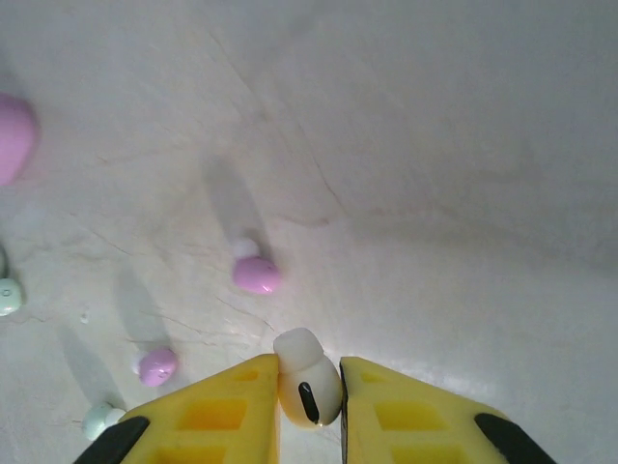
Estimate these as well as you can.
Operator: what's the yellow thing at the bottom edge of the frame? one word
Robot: Gripper
Operator: If I'm looking through this camera, how far away is the surface at (402, 315)? A rough figure will do. Spell it out.
Robot: Sixteen centimetres.
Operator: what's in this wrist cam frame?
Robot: A yellow gripper holds a small white piece with a black mark over a pale, faintly veined surface, with a few small pink and pale green pieces scattered on the left.
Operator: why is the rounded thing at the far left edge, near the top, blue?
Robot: It's not blue, it's pink.
